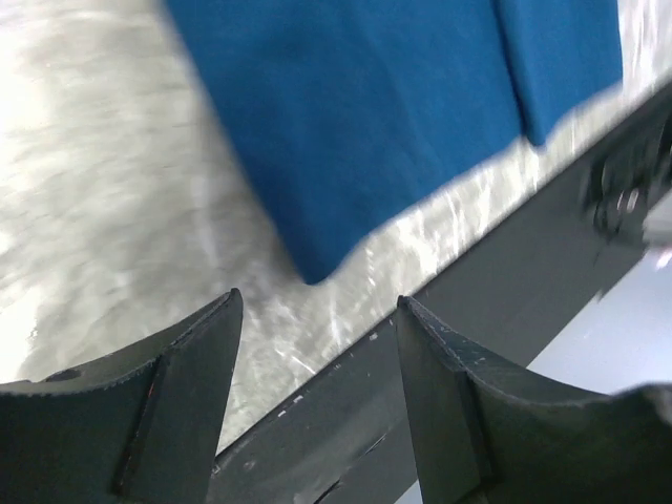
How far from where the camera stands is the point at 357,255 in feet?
0.700

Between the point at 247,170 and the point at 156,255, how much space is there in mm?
51

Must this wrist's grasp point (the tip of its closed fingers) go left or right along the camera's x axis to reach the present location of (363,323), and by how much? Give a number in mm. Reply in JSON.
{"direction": "right", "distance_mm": 22}

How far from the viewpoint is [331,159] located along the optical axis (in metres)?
0.187

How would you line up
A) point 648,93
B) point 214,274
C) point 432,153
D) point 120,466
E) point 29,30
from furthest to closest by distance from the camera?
point 648,93 > point 432,153 > point 214,274 > point 29,30 > point 120,466

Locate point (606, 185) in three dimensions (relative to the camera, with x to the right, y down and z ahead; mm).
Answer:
(194, -49, 290)

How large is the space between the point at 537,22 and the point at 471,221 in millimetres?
114

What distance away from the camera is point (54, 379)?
74 mm

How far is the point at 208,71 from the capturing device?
156 mm

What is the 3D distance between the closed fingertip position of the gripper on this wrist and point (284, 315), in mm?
57

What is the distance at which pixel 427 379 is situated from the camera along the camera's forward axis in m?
0.100

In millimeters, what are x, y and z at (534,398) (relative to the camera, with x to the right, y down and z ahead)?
(30, 21, 60)

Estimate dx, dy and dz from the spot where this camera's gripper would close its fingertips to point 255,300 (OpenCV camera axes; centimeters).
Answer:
(-3.1, 0.4, 4.3)

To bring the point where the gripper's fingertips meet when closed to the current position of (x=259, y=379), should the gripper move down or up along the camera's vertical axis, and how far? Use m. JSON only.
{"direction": "down", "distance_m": 0.044}

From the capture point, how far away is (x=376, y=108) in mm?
193

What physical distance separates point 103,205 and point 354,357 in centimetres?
14.4

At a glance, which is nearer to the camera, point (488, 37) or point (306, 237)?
point (306, 237)

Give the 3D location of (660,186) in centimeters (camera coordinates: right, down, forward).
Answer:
(26.1, -5.5, 32.5)

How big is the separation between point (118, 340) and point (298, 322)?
81mm

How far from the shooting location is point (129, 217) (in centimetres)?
15.9

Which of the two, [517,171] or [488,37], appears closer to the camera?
[488,37]

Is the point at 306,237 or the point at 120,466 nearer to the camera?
the point at 120,466

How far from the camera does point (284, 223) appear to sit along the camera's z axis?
0.184 metres

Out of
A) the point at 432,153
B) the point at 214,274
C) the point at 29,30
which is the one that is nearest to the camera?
the point at 29,30

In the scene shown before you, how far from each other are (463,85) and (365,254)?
4.07 inches

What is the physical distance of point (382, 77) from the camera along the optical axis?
191 millimetres

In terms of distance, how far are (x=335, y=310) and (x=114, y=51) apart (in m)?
0.146
